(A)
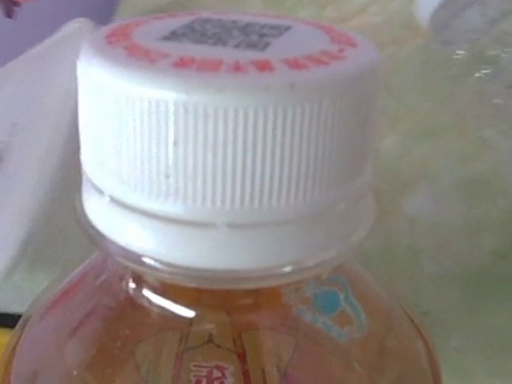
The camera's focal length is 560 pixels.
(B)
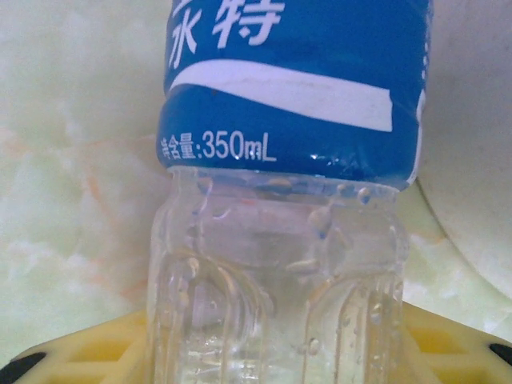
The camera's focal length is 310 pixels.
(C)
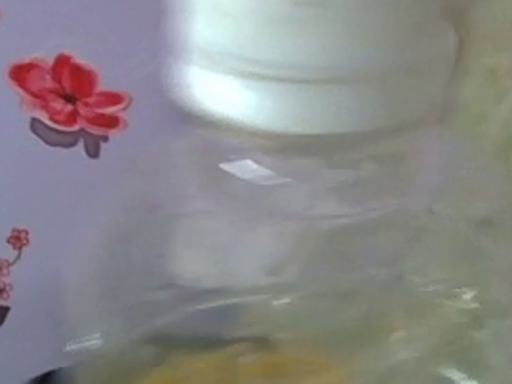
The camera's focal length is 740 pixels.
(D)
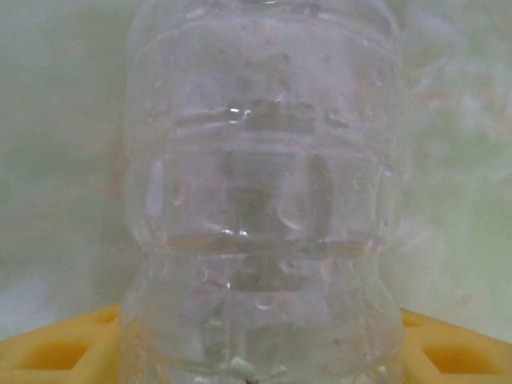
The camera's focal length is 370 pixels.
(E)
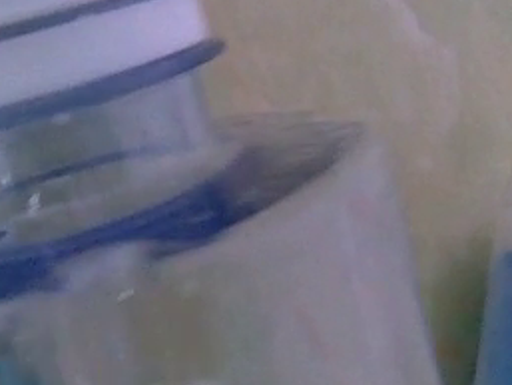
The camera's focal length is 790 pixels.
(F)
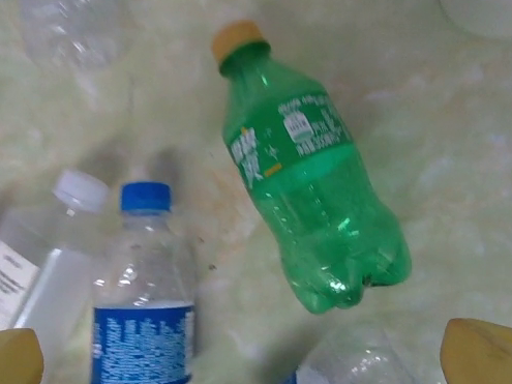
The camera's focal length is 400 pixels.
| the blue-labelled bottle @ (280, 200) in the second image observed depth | 2.4 in |
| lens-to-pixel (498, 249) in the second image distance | 4.7 in |
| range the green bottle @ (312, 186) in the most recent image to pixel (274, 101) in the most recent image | 1.8 in |
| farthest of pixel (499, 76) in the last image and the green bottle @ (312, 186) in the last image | Pixel (499, 76) in the last image |
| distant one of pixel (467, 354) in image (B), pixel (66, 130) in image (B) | Pixel (66, 130) in image (B) |
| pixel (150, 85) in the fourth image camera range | 4.1 in |
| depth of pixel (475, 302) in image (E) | 5.4 in |
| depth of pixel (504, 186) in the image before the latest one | 5.4 in |
